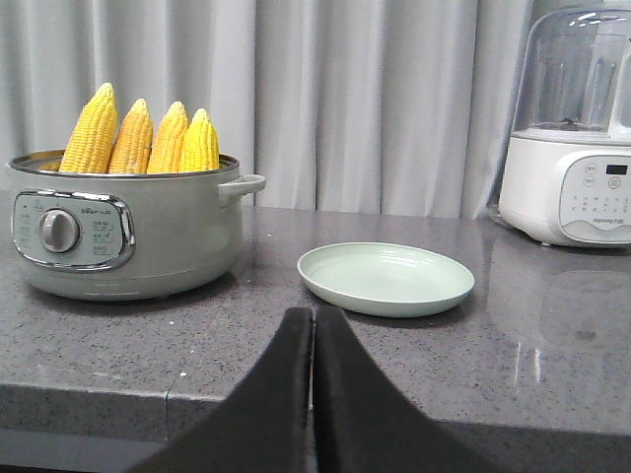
In this image, the depth of point (296, 123) is roughly 93.5cm.
The depth of point (331, 380) is 8.5cm.
Seen from the camera, point (128, 178) lies at a depth of 44.8cm.
Of point (20, 311) and point (539, 382), the camera is farther from point (20, 311).
Along the camera's viewing axis, point (99, 60) is 91.2cm out.
The camera is separated from point (59, 41) by 93.0cm.
The vector from point (128, 178) to point (59, 41) has a length of 64.7cm.
